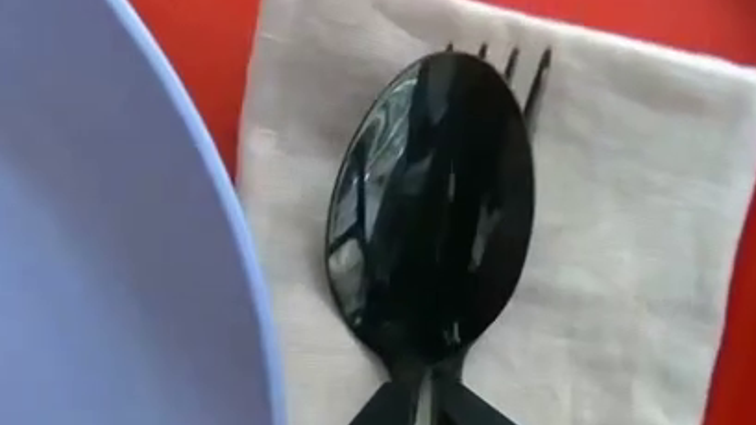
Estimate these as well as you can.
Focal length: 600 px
### How long does the spoon near (435,196) measure from end to end? (Unit: m) Return JSON.
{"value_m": 0.063}

### To grasp the spoon near (435,196), what opening width is needed? (Unit: m) Return JSON.
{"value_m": 0.041}

### For this image, determine the depth of the napkin near (592,357). (Unit: m) Return JSON.
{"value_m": 0.149}

